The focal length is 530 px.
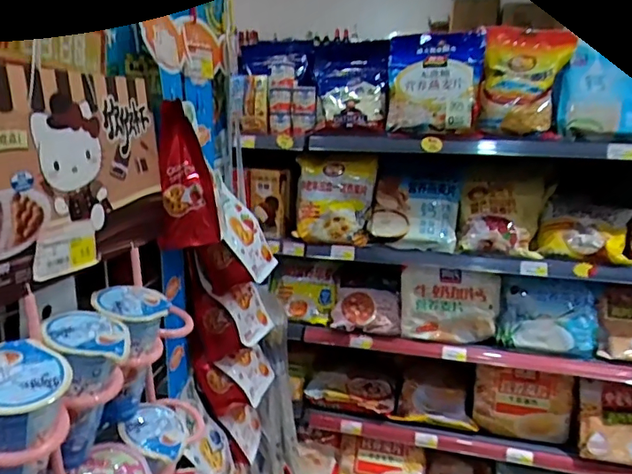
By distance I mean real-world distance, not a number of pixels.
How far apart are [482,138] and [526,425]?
0.909m

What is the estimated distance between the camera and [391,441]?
176.8cm

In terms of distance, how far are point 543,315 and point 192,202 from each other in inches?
51.83

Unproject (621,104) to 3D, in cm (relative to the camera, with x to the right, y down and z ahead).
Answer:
(85.6, -37.0, 147.0)

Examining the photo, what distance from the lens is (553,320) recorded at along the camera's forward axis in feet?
5.039

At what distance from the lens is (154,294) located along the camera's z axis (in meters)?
0.484

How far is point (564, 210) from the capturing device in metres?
1.674

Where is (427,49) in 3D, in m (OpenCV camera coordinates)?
(0.338, -0.564, 1.584)

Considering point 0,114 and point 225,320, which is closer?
point 0,114

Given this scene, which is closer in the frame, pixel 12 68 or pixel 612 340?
pixel 12 68

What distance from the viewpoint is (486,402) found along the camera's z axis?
1.699 m

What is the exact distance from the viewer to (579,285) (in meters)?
1.491

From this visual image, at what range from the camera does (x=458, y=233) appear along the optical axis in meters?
1.613

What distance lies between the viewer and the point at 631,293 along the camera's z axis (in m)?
1.470

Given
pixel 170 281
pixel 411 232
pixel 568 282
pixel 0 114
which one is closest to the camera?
pixel 0 114

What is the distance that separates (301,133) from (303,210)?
24.5 centimetres

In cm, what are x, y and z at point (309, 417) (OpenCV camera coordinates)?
(-2.4, 64.2, 186.5)

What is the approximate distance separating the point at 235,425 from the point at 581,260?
44.55 inches

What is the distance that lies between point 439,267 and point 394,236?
6.62 inches

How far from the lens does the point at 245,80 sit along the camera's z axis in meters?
1.673

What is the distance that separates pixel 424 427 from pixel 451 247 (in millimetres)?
623

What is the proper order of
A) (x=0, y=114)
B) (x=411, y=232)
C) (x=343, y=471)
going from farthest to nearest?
(x=343, y=471), (x=411, y=232), (x=0, y=114)

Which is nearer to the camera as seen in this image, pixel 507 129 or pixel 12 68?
pixel 12 68
